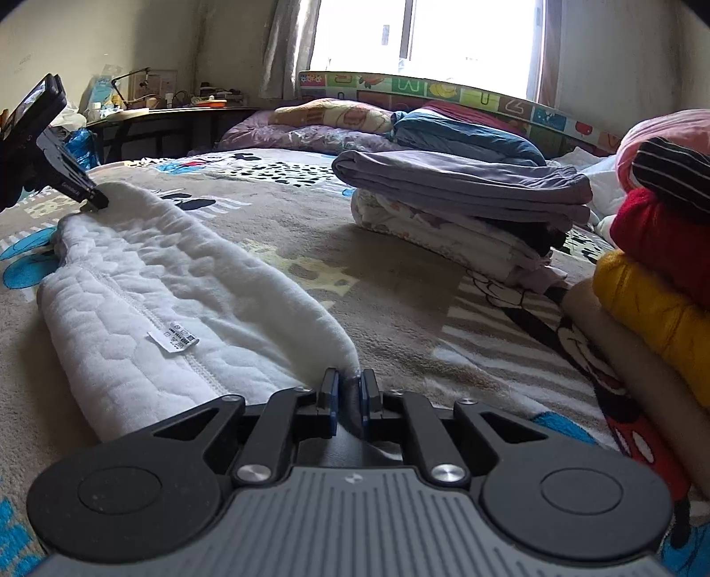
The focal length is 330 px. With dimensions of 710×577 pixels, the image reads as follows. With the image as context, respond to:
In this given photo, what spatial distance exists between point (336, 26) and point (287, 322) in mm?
1897

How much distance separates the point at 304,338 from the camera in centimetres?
14.9

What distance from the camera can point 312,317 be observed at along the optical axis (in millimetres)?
152

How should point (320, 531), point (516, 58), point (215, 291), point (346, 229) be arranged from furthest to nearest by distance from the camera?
point (516, 58)
point (346, 229)
point (215, 291)
point (320, 531)

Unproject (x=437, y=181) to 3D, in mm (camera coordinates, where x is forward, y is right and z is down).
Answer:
(306, 85, -117)

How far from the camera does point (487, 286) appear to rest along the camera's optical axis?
295 millimetres

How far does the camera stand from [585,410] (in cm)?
16.2

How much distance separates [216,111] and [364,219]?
1.623 m

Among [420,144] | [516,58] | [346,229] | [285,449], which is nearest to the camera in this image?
[285,449]

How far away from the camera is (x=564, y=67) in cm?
99.0

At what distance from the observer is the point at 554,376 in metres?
0.190

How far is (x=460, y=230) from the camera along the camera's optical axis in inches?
12.82

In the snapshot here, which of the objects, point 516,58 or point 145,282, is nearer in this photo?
point 145,282

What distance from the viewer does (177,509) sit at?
1.65 inches

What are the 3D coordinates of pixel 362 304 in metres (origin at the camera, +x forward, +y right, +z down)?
(0.247, 0.008, 0.004)

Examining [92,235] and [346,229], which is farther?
[346,229]

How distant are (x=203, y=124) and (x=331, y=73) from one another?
0.977 meters

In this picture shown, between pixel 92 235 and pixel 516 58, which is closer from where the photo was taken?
pixel 92 235

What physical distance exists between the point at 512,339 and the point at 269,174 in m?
0.630

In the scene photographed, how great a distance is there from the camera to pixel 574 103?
1052mm

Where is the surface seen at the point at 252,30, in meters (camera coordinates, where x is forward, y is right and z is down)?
(1.427, -0.593, -1.614)

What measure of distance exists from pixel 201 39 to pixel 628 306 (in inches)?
102.13

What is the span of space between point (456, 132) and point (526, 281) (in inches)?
34.90
